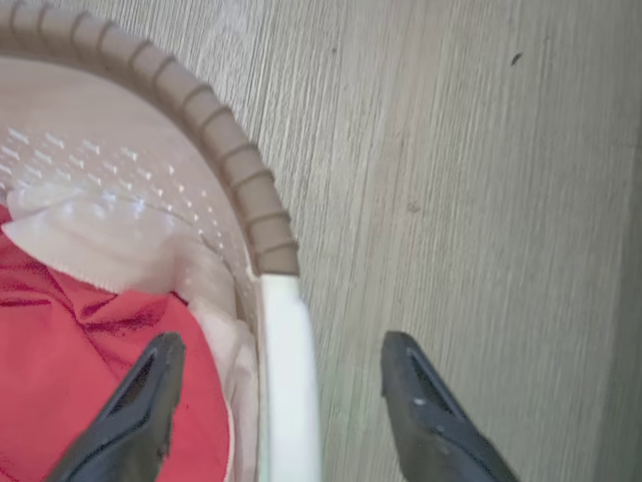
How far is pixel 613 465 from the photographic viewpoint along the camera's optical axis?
0.828 feet

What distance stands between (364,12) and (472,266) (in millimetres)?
155

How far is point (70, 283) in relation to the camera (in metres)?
0.206

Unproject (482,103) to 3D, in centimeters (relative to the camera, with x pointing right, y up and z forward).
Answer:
(8.8, 7.5, 28.1)

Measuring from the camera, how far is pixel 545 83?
28.3cm

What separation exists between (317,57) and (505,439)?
0.229m

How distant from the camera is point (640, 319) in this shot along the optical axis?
26.3cm

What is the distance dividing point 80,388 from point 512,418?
20.8 cm

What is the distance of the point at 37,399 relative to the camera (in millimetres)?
186

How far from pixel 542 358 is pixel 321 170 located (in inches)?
5.97

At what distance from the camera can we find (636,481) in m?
0.251

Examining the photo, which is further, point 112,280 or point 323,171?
point 323,171

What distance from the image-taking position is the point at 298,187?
0.274m

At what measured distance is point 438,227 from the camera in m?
0.271

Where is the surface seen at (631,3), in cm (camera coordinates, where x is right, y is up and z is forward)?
(17.2, 13.2, 28.9)

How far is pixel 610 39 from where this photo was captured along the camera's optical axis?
286 mm

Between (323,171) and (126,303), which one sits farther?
(323,171)

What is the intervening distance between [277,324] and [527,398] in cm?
19.7

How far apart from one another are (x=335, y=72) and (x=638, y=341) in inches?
8.42

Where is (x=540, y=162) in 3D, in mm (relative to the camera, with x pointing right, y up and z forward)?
(117, 42, 276)

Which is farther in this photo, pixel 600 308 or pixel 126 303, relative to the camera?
pixel 600 308
